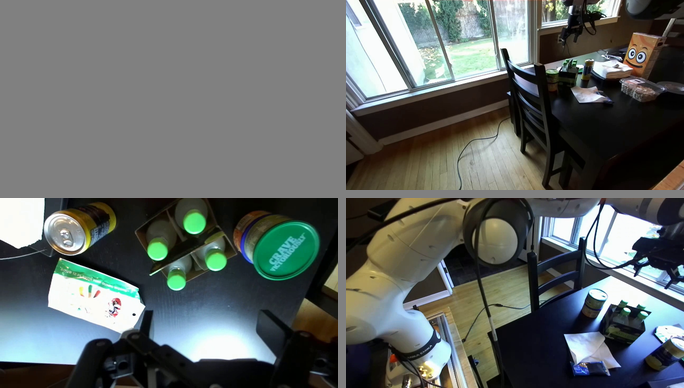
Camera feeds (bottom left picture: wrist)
Query: For my lab report, what is the width of the yellow can at x=79, y=228?
A. 3 centimetres
B. 6 centimetres
C. 11 centimetres
D. 2 centimetres
Result: B
Query: How far does the yellow can at x=79, y=228 lie from the point of view of this shot?
A. 39 centimetres
B. 59 centimetres
C. 17 centimetres
D. 25 centimetres
Result: D
Query: the depth at the gummy packet at x=92, y=295?
A. 45 centimetres
B. 31 centimetres
C. 95 centimetres
D. 65 centimetres
Result: A
